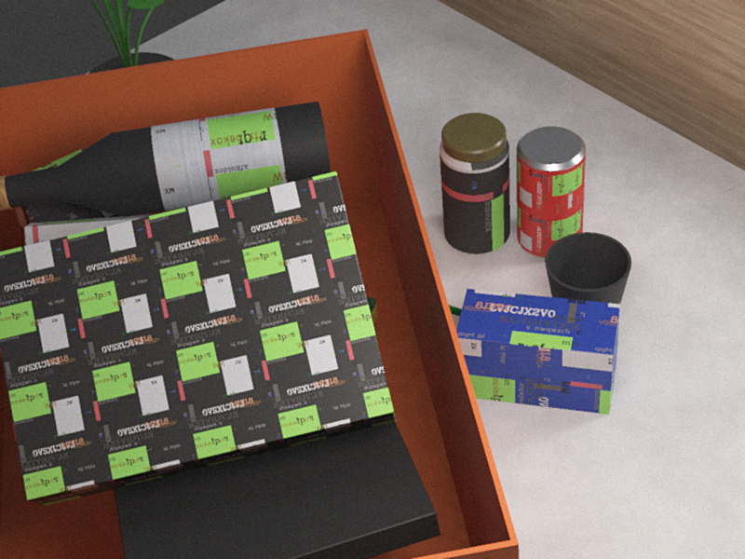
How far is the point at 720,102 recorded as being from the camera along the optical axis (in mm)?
1550

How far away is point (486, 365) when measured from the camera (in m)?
1.26

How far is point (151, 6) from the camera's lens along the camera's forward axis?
1408 mm

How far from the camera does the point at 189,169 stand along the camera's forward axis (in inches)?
48.58

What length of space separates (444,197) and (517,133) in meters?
0.20

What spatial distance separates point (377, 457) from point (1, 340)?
0.984 ft

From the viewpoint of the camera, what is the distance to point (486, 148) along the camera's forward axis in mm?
1337

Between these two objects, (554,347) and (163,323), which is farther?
(554,347)

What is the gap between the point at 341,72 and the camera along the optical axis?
4.492ft

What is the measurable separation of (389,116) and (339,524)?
1.284 feet

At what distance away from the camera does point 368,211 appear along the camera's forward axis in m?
1.49

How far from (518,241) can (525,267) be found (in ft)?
0.11

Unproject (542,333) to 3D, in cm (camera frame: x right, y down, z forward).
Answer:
(14.8, 4.7, 123.8)

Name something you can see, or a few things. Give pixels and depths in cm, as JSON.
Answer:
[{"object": "cup", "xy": [588, 267], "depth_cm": 135.1}, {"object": "jar", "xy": [475, 183], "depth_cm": 135.8}]

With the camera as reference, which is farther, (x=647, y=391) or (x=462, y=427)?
(x=647, y=391)

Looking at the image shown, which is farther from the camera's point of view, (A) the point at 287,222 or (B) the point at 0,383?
(B) the point at 0,383

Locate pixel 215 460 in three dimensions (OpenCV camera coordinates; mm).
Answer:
(-120, 138, 1082)

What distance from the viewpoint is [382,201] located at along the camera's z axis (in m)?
1.46
